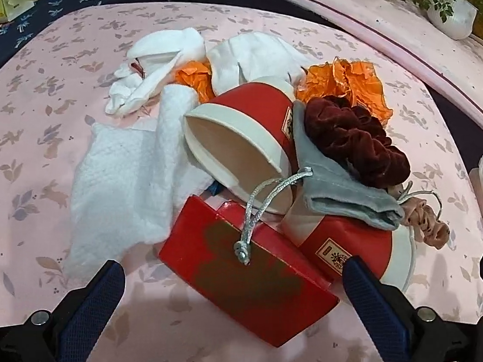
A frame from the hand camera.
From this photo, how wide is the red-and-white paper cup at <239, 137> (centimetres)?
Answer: 7.2
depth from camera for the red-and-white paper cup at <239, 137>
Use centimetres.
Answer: 14.5
